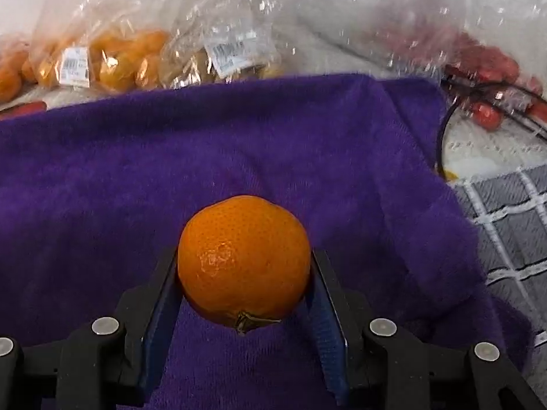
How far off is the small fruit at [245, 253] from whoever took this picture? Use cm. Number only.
9.6

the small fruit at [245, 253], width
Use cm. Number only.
4.0

